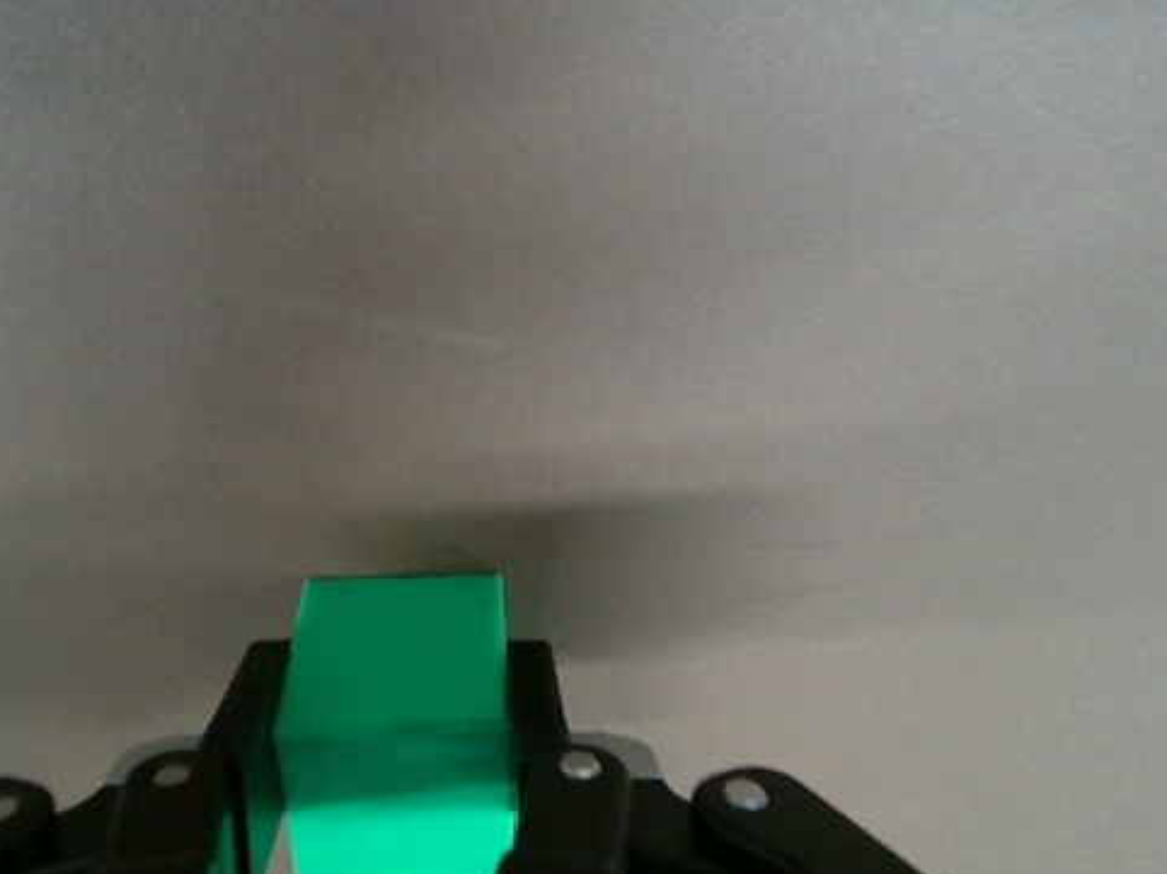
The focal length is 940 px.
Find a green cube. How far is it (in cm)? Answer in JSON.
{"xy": [393, 720], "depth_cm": 13.3}
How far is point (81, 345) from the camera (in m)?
0.148
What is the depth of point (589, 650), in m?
0.175
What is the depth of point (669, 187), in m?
0.137
